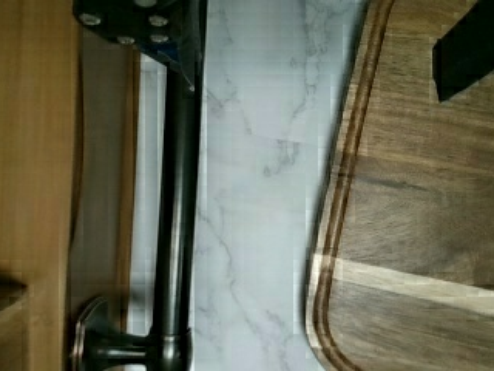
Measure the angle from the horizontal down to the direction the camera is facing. 88 degrees
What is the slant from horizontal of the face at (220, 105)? 0 degrees
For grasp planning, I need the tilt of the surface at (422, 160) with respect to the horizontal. 0 degrees
